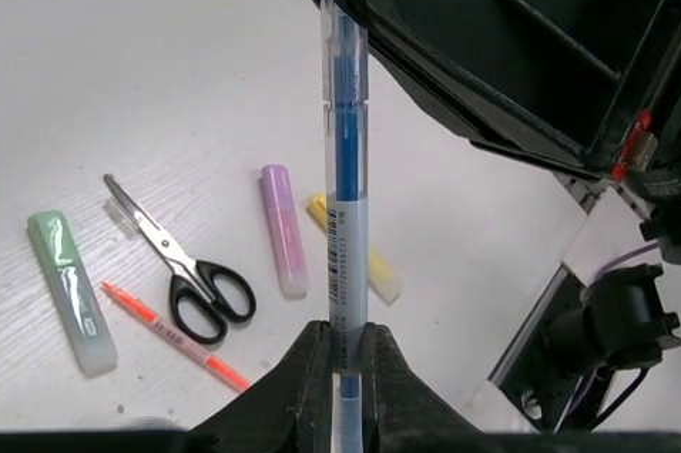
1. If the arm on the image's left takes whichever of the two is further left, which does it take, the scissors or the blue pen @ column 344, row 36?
the scissors
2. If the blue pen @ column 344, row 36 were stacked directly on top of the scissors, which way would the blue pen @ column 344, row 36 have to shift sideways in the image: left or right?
left
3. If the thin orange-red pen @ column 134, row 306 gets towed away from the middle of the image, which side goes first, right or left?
left
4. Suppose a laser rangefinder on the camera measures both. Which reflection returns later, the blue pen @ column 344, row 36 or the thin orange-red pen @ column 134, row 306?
the thin orange-red pen
